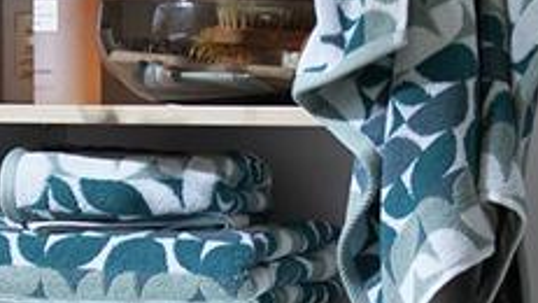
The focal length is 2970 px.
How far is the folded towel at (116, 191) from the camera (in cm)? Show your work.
Opposite edges: (0, 184), (270, 191)
True size ≈ 28.2 cm
Size in pixels = √((270 - 0)² + (191 - 184)²) = 270 px
Depth = focal length × true size / size in pixels = 2970 × 28.2 / 270 = 310.2 cm
